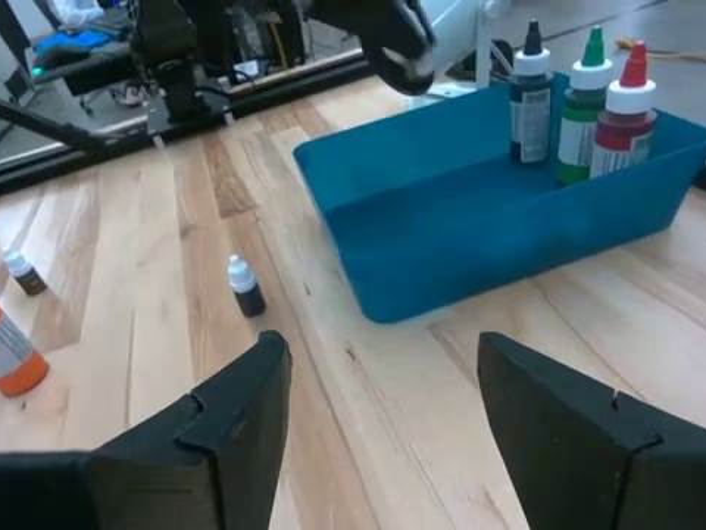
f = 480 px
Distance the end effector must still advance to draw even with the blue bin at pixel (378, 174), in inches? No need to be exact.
14

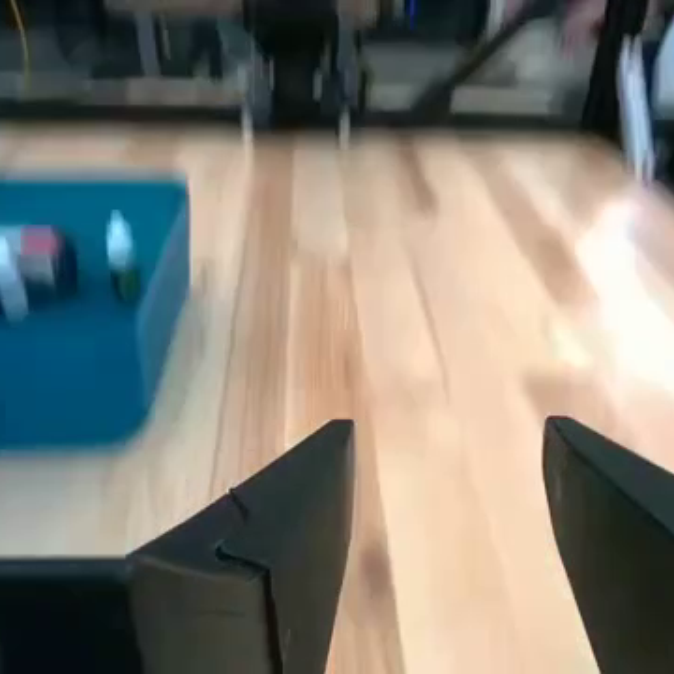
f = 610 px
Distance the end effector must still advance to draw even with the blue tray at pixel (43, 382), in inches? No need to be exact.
5

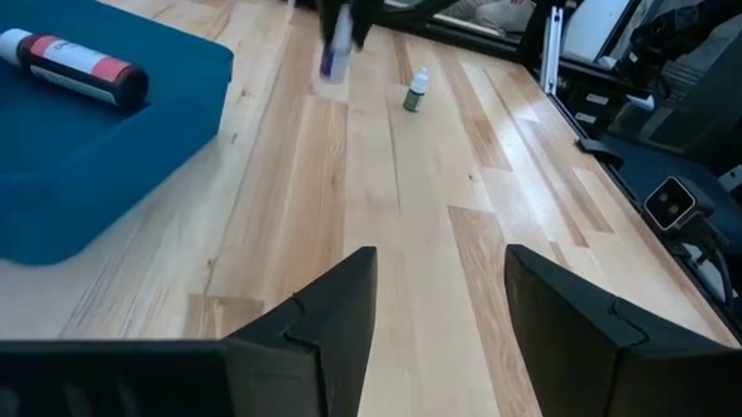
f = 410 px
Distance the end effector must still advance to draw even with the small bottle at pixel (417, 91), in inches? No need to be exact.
15

